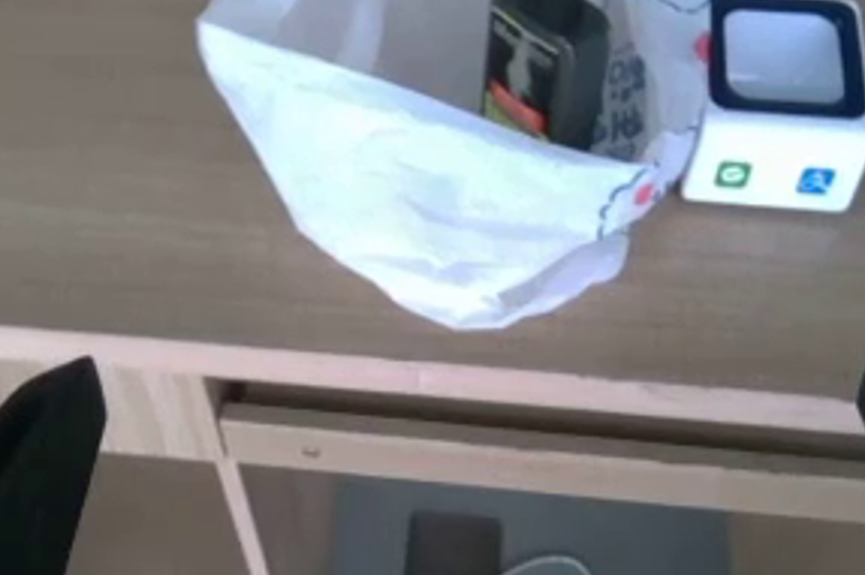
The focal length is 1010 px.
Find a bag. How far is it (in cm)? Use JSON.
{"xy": [477, 215], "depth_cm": 47.3}
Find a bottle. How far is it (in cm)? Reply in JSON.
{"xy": [550, 28], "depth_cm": 49.8}
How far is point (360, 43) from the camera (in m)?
0.599
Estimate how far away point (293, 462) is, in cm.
63.3
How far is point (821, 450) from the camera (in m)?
0.585
